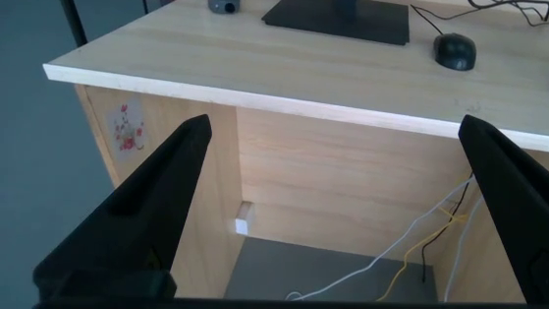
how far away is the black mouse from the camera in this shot Roughly 0.421 m.
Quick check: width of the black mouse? Roughly 0.052 m.
